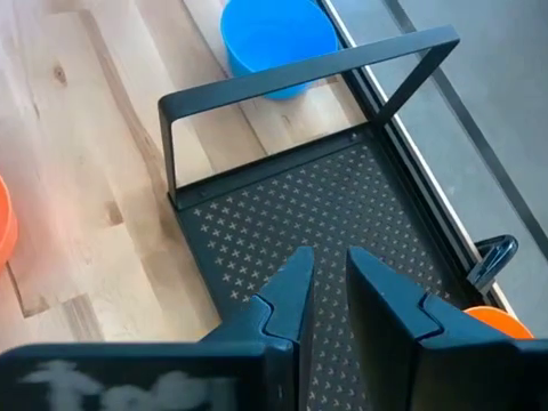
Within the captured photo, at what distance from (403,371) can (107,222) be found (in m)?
0.304

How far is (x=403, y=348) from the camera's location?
0.066 m

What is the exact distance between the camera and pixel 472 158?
152.3 centimetres

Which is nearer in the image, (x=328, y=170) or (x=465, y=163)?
(x=328, y=170)

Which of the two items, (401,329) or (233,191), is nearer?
(401,329)

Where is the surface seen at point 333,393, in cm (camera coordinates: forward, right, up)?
(31.1, 5.1, -16.0)

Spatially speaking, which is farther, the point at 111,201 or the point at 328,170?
the point at 328,170

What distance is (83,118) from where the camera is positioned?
34.7 cm

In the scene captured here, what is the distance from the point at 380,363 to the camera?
0.078 metres

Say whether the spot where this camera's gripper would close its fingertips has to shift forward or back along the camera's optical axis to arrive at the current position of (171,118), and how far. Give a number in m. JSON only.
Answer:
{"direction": "forward", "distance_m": 0.091}

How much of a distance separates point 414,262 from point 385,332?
1.044 ft

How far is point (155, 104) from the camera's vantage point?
36.6 cm

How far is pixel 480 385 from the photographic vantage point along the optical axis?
0.044 m

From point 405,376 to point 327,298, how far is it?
0.914 ft

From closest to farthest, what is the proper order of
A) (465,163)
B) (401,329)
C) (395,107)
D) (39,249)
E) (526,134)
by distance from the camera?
(401,329) → (39,249) → (395,107) → (465,163) → (526,134)

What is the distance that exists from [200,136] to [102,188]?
0.325 ft

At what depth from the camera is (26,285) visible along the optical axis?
0.969 ft

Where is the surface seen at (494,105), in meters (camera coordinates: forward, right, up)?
(1.659, 1.043, 0.472)

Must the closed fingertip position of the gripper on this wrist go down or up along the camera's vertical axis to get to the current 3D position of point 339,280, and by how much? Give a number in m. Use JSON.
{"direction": "down", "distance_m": 0.052}

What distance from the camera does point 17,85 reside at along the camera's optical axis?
1.130 feet

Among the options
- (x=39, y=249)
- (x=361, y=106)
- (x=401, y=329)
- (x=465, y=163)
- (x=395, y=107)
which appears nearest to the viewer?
(x=401, y=329)

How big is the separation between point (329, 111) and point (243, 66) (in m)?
0.108

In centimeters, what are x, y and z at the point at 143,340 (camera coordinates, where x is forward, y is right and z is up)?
(29.9, -10.2, -10.6)

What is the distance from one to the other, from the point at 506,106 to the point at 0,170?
6.402ft

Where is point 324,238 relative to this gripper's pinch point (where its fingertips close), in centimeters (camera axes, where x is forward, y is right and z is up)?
(24.8, 3.0, -1.3)

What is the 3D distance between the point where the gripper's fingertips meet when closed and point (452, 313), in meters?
0.045

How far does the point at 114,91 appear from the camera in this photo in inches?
14.23
